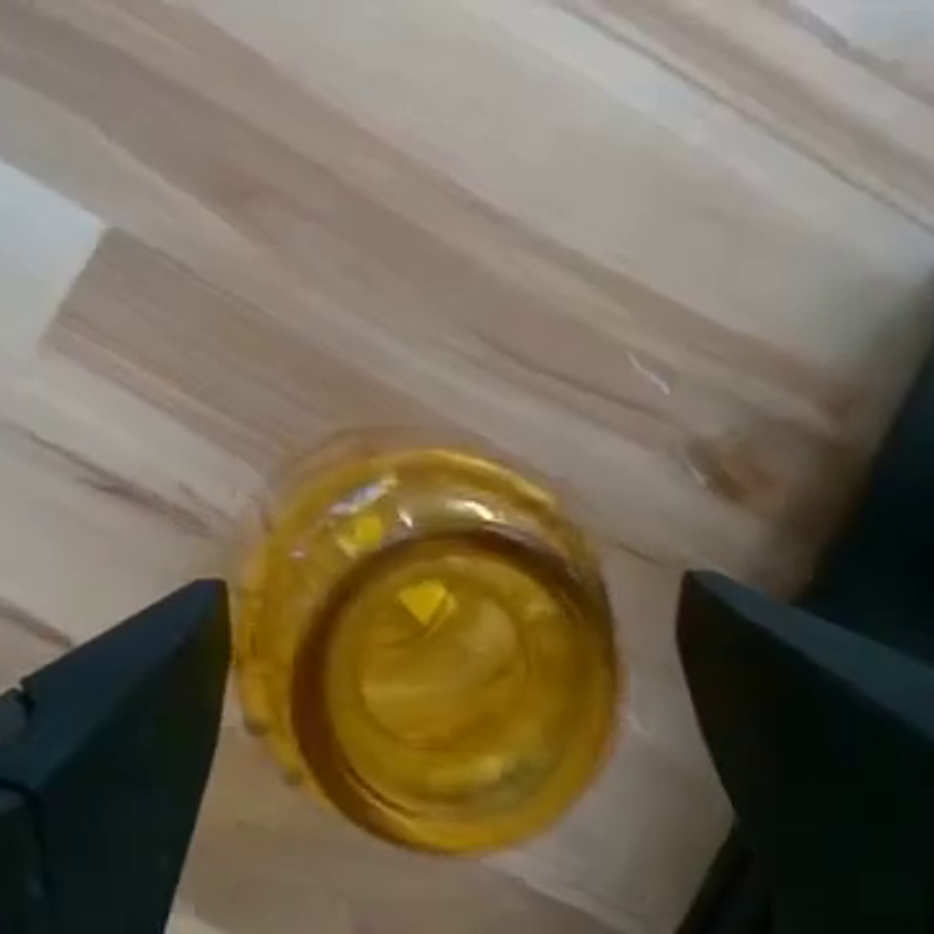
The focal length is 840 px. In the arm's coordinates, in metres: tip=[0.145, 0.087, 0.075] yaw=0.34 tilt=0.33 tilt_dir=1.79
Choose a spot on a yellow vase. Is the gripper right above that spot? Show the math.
Yellow vase: at (426, 660)
Going straight down, the gripper lands at: (454, 605)
Gap right in the picture ≈ -0.003 m
Gap up in the picture ≈ -0.008 m
Picture right, in the arm's axes = (cos(yaw), sin(yaw)) = (cos(0.34), sin(0.34)) = (0.943, 0.333)
Picture up, in the arm's axes = (-sin(yaw), cos(yaw)) = (-0.333, 0.943)
Move = gap right × picture right + gap up × picture up = -0.003 × (0.943, 0.333) + (-0.008) × (-0.333, 0.943) = (0.000, -0.009) m
Target = tip + move = (0.145, 0.087) + (0.000, -0.009) = (0.145, 0.078) m
Distance to move = √(0.000² + (-0.009)²) = 0.009 m
Lined up (within 0.02 m)? 0.009 < 0.02, so yes
